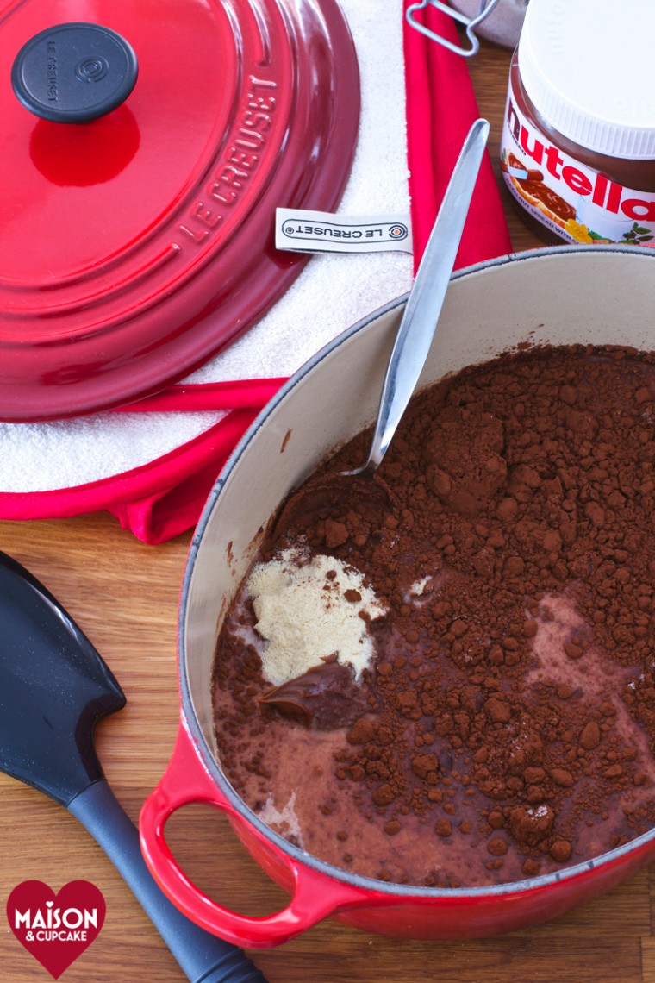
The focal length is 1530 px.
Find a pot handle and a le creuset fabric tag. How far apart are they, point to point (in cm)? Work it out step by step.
Pot handle: at (195, 900), depth ≈ 49.8 cm
Le creuset fabric tag: at (340, 232), depth ≈ 63.4 cm
Offset across the image ≈ 24.6 cm
Depth offset = 63.4 - 49.8 = 13.6 cm
Straight-line distance = √(offset across the image² + depth offset²) = √(24.6² + 13.6²) = 28.1 cm
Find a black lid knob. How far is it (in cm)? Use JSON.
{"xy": [74, 72], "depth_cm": 61.7}
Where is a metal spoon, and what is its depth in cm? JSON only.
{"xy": [403, 349], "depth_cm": 57.5}
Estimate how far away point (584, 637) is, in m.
0.590
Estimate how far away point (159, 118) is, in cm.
63.1
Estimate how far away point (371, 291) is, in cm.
63.7
